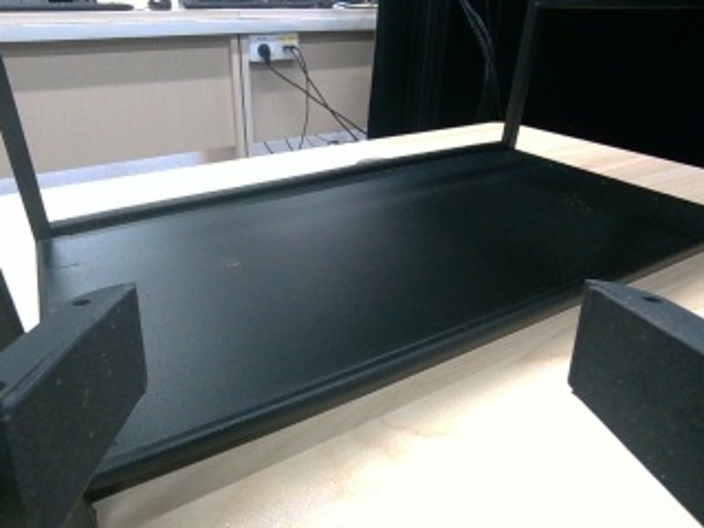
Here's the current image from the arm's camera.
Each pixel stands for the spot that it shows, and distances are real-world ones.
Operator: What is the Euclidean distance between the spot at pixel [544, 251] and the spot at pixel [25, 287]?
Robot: about 10.0 inches
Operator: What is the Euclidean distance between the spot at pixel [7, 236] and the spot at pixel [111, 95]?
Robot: about 44.8 inches
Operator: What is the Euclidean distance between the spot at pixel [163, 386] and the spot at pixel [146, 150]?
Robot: about 52.7 inches
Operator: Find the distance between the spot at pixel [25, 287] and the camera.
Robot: about 8.5 inches
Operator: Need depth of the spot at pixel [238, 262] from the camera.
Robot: about 8.6 inches
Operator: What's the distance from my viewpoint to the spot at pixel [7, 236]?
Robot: about 10.3 inches
